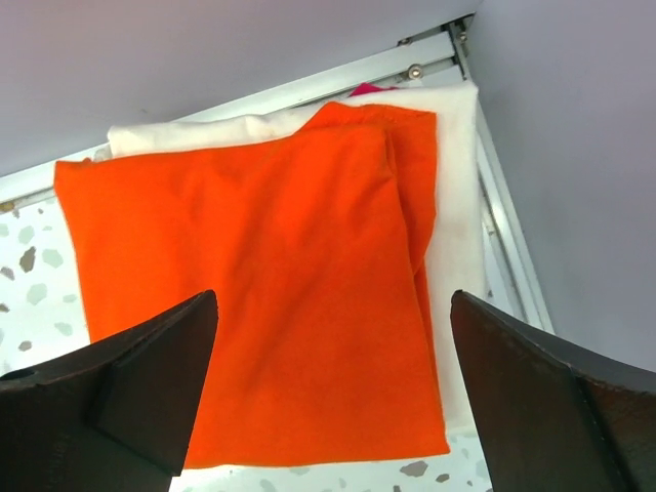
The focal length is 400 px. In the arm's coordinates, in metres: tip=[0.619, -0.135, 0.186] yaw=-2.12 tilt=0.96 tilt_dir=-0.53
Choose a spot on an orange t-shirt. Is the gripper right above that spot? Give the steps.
Orange t-shirt: pixel (256, 297)
Where the gripper would land: (337, 294)
Offset right in the picture: about -0.051 m
Offset up in the picture: about -0.002 m
Picture right, in the arm's axes = (cos(yaw), sin(yaw)) = (cos(-2.12), sin(-2.12)) = (-0.522, -0.853)
Picture up, in the arm's axes = (-sin(yaw), cos(yaw)) = (0.853, -0.522)
Move = offset right * picture right + offset up * picture up = -0.051 * (-0.522, -0.853) + (-0.002) * (0.853, -0.522) = (0.025, 0.045) m
Target = tip + move = (0.619, -0.135) + (0.025, 0.045) = (0.644, -0.090) m
Distance to move = sqrt(0.025^2 + 0.045^2) = 0.051 m
Lined up (within 0.02 m)? 0.051 >= 0.02, so no
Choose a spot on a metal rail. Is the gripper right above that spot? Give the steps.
Metal rail: pixel (502, 204)
Where the gripper would land: (337, 294)
Offset right in the picture: about 0.133 m
Offset up in the picture: about 0.072 m
Picture right, in the arm's axes = (cos(yaw), sin(yaw)) = (cos(-2.12), sin(-2.12)) = (-0.522, -0.853)
Picture up, in the arm's axes = (-sin(yaw), cos(yaw)) = (0.853, -0.522)
Move = offset right * picture right + offset up * picture up = 0.133 * (-0.522, -0.853) + 0.072 * (0.853, -0.522) = (-0.008, -0.151) m
Target = tip + move = (0.619, -0.135) + (-0.008, -0.151) = (0.611, -0.286) m
Distance to move = sqrt((-0.008)^2 + (-0.151)^2) = 0.151 m
Lined up (within 0.02 m)? 0.151 >= 0.02, so no
